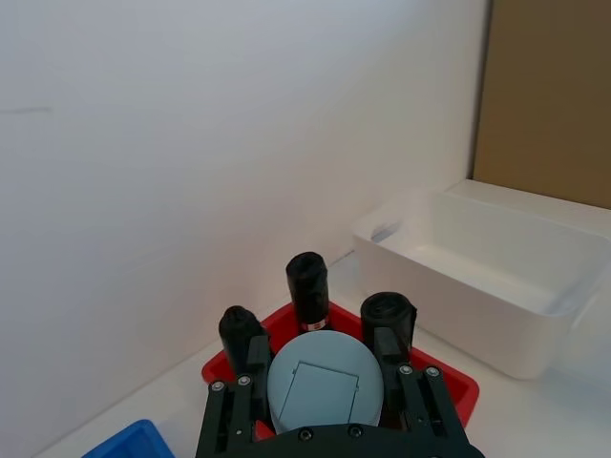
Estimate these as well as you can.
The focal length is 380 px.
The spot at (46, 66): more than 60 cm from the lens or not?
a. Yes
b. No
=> b
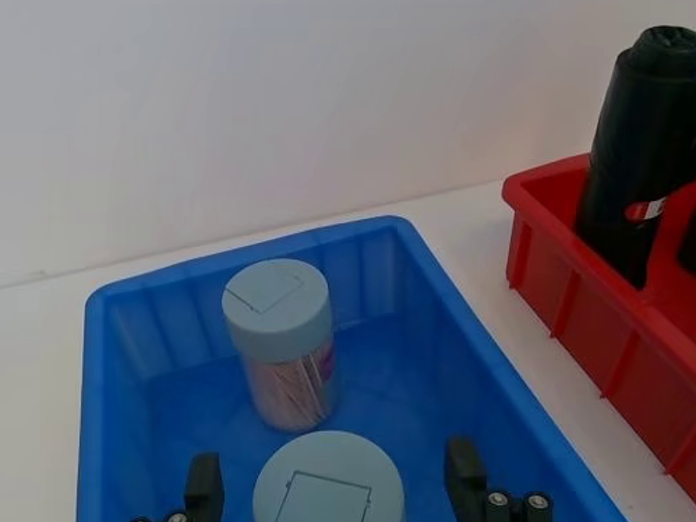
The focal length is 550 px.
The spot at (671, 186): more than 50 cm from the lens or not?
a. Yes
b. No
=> b
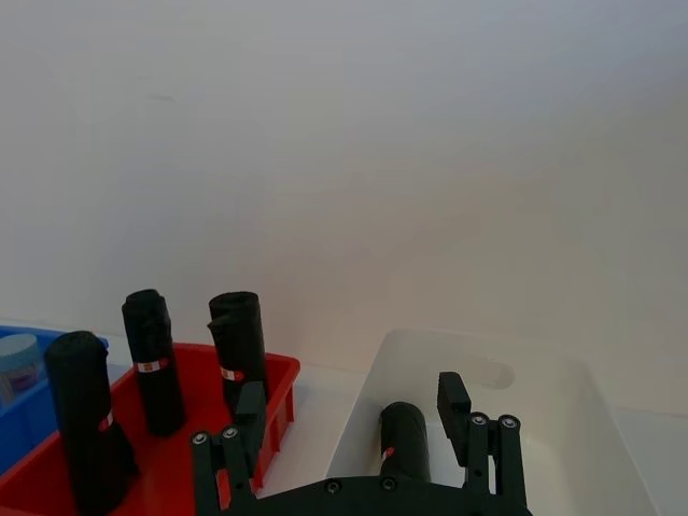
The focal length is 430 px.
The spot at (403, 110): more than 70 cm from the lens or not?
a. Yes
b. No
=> b
